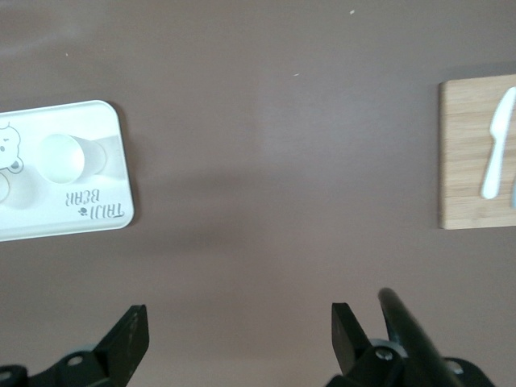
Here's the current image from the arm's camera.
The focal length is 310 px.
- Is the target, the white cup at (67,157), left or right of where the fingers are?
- Left.
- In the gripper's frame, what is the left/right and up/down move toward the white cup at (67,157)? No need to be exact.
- Left by 29 cm, then up by 8 cm.
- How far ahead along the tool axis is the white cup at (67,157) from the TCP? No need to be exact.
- 33 cm.
